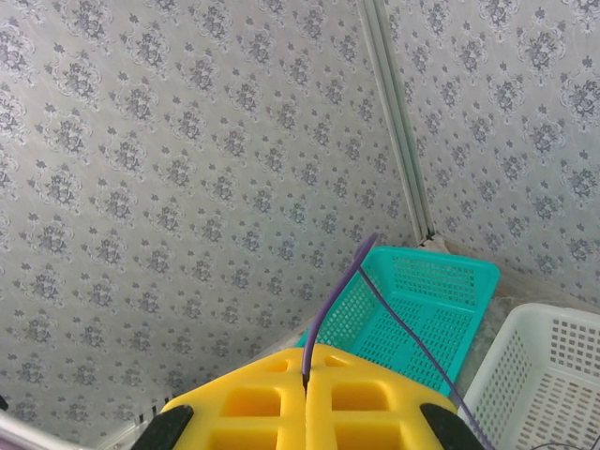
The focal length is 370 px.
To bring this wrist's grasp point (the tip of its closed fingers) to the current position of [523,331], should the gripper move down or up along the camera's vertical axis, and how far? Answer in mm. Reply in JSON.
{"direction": "down", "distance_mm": 120}

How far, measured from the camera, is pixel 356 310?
740 mm

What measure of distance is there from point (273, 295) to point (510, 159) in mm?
546

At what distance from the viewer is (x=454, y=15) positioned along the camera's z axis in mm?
576

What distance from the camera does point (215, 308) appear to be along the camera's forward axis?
777 millimetres

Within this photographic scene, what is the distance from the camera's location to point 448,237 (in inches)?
36.01

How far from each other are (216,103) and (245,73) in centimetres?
7.5

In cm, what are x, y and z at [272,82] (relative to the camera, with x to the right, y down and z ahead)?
(-5.4, -26.6, 67.8)

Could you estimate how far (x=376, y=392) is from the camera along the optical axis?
7.1 cm

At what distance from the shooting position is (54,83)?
21.17 inches

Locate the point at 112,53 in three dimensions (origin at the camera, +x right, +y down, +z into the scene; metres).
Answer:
(-0.291, -0.264, 0.557)

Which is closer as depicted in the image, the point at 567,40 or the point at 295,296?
the point at 567,40

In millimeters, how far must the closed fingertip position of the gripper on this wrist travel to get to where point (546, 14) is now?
574

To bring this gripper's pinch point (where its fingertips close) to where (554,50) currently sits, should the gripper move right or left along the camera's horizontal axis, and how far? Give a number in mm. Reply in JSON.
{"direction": "right", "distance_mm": 333}

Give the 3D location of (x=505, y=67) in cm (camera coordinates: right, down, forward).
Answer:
(30.9, -23.9, 54.7)

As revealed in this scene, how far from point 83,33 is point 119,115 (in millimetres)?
122

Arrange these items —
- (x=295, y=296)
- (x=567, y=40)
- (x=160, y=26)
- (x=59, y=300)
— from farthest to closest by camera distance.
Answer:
1. (x=295, y=296)
2. (x=59, y=300)
3. (x=160, y=26)
4. (x=567, y=40)

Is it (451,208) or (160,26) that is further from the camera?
(451,208)

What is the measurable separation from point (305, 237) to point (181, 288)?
11.10 inches

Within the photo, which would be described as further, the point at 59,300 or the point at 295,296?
the point at 295,296

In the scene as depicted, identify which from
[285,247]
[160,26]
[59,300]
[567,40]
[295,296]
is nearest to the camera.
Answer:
[567,40]

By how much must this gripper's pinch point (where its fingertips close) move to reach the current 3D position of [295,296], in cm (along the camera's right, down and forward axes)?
(-1.4, 13.2, 77.0)

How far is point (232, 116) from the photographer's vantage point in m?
0.67

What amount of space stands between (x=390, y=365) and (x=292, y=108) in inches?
20.31

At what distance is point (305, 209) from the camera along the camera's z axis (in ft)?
2.62

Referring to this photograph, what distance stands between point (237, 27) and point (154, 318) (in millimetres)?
563

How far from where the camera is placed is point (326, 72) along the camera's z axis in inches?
28.27
